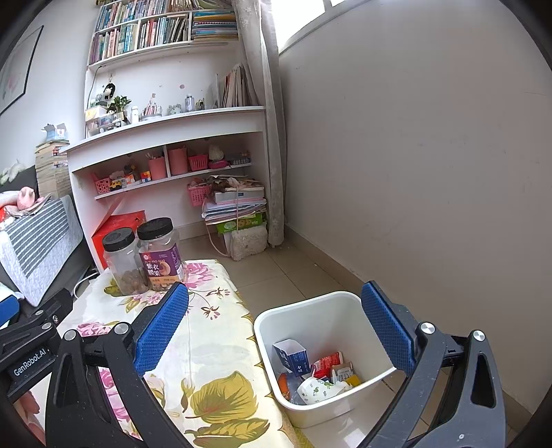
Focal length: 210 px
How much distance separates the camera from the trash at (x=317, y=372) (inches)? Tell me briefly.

It's about 17.0 inches away.

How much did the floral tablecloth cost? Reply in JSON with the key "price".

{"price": "can't tell from the photo"}

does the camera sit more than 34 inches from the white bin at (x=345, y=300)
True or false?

false

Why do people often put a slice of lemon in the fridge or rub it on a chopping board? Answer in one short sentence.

Lemon helps to reduce unpleasant smells.

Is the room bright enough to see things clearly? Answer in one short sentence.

Yes, the room is well lit and most things are easy to make out.

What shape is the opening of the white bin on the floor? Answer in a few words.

A rounded rectangle

